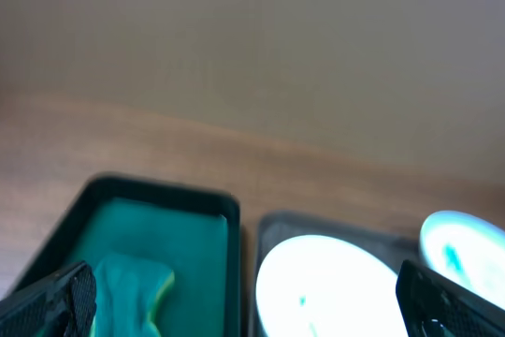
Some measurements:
**Question:** Work out where to send the fingers, relative to themselves, to reach the green sponge at (135, 280). Answer in millimetres. Number only. Positive means left and down and forward.
**Answer:** 101, 140, 131

